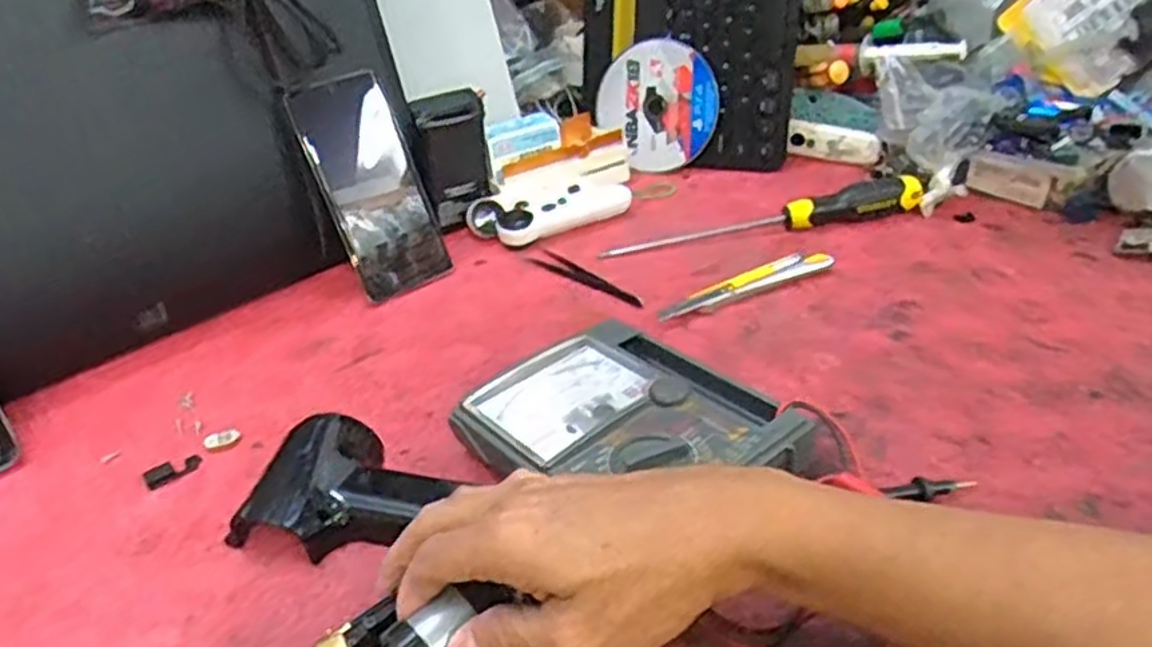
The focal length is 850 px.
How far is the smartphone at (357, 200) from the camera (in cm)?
62.6
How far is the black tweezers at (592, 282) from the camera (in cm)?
62.1
